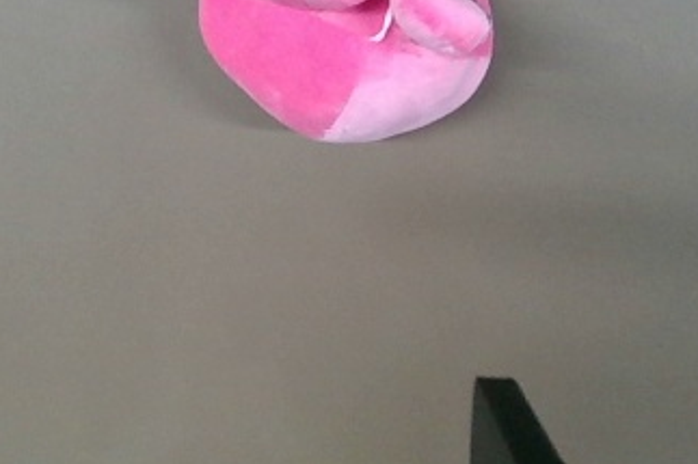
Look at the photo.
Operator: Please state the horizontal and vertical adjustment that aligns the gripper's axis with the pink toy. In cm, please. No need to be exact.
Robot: right: 5 cm, up: 9 cm
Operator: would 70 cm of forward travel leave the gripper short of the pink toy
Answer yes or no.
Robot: no
